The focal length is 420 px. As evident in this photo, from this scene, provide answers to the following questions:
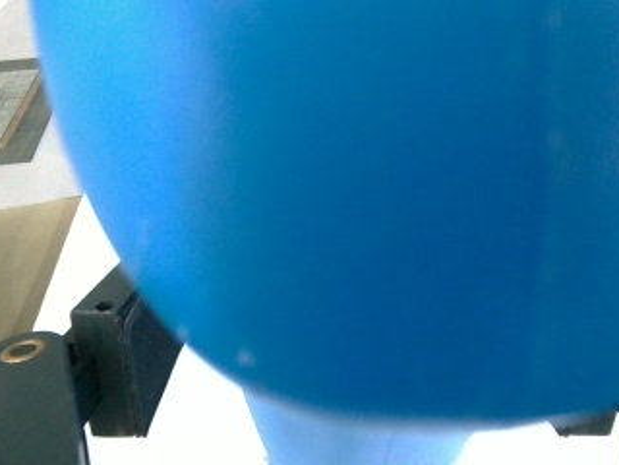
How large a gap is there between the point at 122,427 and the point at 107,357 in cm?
1.4

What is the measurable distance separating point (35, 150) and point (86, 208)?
48.74 inches

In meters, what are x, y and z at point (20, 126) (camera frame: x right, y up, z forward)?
(-0.914, 0.334, 1.289)

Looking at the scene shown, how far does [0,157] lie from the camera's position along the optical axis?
3.958 ft

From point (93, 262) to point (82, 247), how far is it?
1.3cm

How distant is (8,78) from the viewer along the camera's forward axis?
1406 millimetres

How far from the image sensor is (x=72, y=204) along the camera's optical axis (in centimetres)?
39.1

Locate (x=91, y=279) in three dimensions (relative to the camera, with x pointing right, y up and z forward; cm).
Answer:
(-10.3, -2.2, 19.5)

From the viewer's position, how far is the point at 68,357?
2.74 inches

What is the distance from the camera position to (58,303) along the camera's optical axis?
0.189 metres

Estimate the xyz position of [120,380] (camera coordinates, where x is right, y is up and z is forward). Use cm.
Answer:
(-3.4, -2.7, 7.5)

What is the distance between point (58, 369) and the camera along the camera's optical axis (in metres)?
0.066

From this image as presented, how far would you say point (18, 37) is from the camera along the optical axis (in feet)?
5.181

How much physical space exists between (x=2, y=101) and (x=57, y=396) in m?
1.645

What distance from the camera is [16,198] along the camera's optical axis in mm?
1106

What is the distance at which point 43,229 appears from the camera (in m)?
0.366
